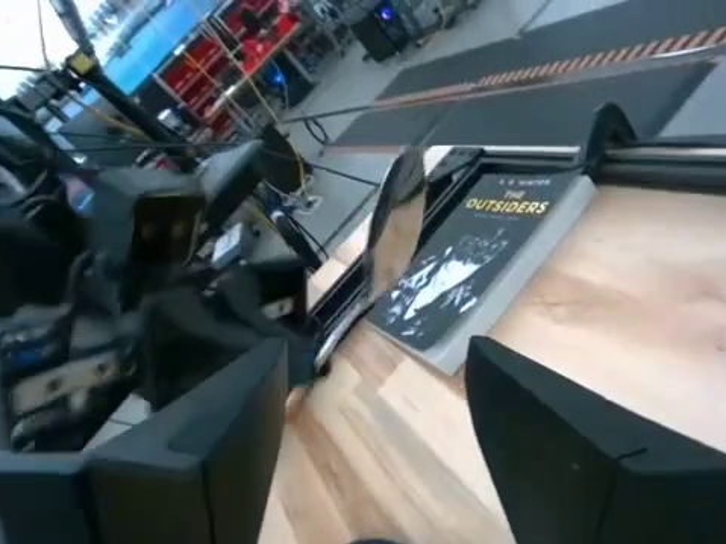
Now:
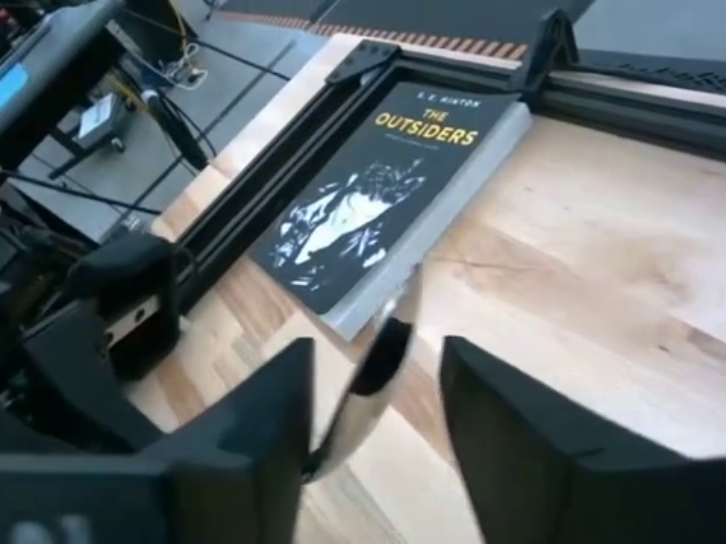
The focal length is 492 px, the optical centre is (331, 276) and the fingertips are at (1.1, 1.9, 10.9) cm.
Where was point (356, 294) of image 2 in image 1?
[453, 334]
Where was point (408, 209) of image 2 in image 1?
[495, 266]
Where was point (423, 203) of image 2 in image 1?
[506, 259]
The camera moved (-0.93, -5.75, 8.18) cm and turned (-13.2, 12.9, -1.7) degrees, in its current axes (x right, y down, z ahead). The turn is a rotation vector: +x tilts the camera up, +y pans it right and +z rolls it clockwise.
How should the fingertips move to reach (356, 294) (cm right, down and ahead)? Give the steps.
Match in image 1: (453, 334)
Lens distortion: small
Without the rotation = (453, 334) rotated by (13.2, -12.9, 1.7) degrees = (339, 222)
Shift in y = 222 - 294 = -72 px
Pixels from centre = 222 - 276 = -54 px
Depth = (focal length * move down - pixels from centre * move ahead) / shift = (492 * (-5.75) - (-54) * 8.18) / (-72) = (-2829 - (-441.72)) / (-72) = -2387.28 / (-72) = 33.2 cm
Right of the camera = (x - centre x) * depth / focal length = (356 - 331) * 33.2 / 492 = 1.7 cm
Down from the camera = (y - centre y) * depth / focal length = (294 - 276) * 33.2 / 492 = 1.2 cm
Offset = (right, down, depth) - fingertips = (1.7, 1.2, 33.2) - (1.1, 1.9, 10.9) = (0.6, -0.7, 22.3) cm
Between the fingers? no
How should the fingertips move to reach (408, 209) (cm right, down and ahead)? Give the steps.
Match in image 1: (495, 266)
Lens distortion: small
Without the rotation = (495, 266) rotated by (13.2, -12.9, 1.7) degrees = (383, 156)
Shift in y = 156 - 209 = -53 px
Pixels from centre = 156 - 276 = -120 px
Depth = (focal length * move down - pixels from centre * move ahead) / shift = (492 * (-5.75) - (-120) * 8.18) / (-53) = (-2829 - (-981.6)) / (-53) = -1847.4 / (-53) = 34.9 cm
Right of the camera = (x - centre x) * depth / focal length = (408 - 331) * 34.9 / 492 = 5.5 cm
Down from the camera = (y - centre y) * depth / focal length = (209 - 276) * 34.9 / 492 = -4.8 cm
Offset = (right, down, depth) - fingertips = (5.5, -4.8, 34.9) - (1.1, 1.9, 10.9) = (4.4, -6.7, 24.0) cm
Between the fingers? no
